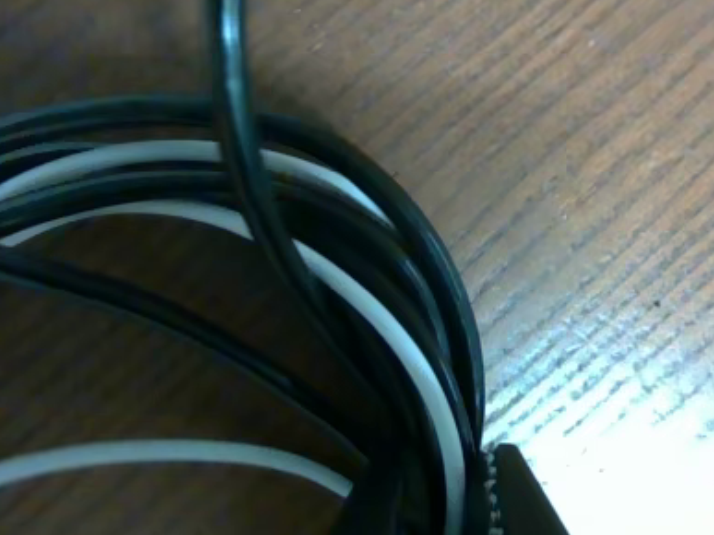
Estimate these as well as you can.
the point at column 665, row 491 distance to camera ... 4 inches
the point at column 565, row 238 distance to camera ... 4 inches
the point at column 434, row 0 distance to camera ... 4 inches
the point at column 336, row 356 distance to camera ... 4 inches
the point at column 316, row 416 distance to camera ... 4 inches
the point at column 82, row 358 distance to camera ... 4 inches
